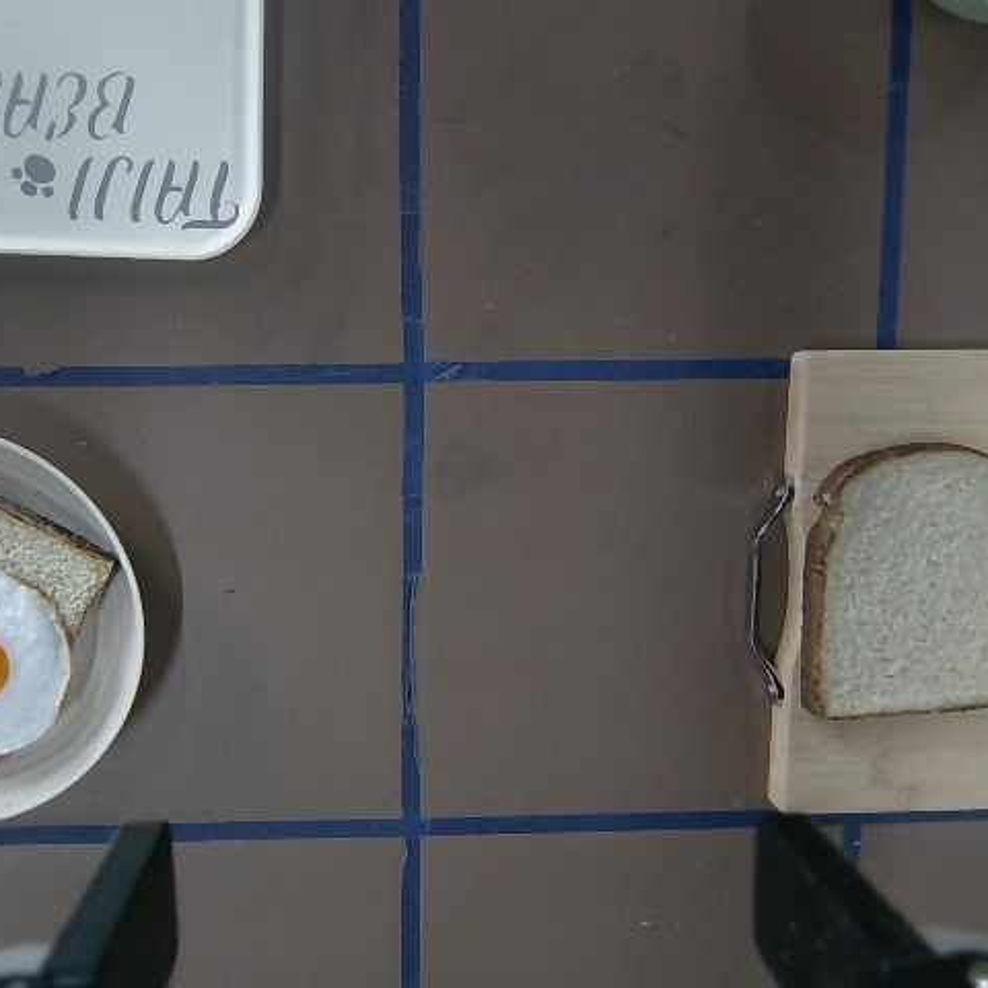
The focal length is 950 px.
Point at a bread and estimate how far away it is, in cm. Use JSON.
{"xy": [914, 546], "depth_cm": 46.4}
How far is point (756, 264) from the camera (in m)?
0.471
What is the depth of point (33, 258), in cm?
45.9
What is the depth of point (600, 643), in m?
0.494
